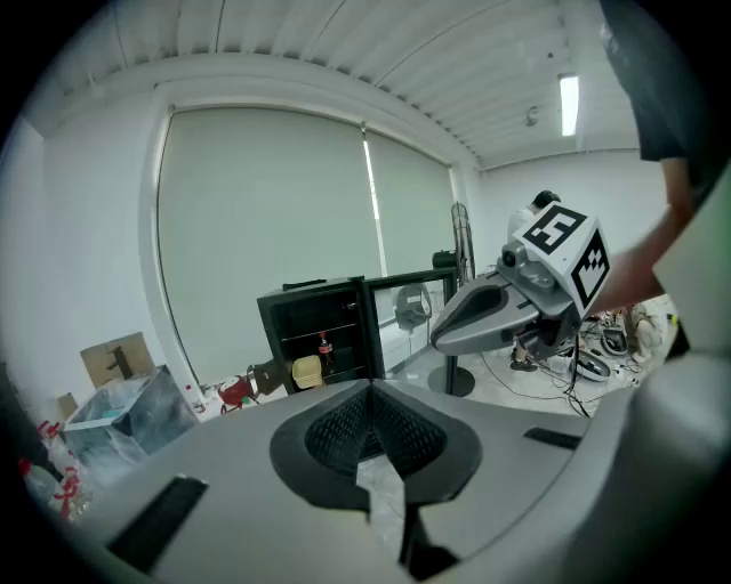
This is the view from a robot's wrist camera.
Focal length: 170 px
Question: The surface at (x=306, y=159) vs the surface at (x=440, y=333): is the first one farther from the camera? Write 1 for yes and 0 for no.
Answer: 1

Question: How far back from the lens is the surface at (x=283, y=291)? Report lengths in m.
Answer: Roughly 0.655 m.

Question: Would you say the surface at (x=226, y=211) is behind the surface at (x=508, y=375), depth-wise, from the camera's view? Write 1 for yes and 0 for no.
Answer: 0

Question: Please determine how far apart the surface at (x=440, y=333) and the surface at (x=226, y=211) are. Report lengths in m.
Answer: Just about 1.418 m.

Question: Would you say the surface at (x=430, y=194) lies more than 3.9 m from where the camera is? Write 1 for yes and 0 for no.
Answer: 0

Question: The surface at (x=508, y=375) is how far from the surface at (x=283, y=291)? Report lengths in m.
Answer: I'd say 1.887 m.

